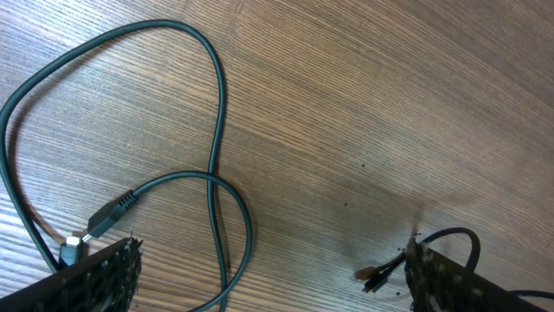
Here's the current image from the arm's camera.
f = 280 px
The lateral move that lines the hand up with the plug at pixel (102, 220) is 13.5 centimeters left.
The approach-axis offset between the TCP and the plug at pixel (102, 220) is 10.1 centimeters.
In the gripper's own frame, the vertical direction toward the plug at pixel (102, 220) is down.
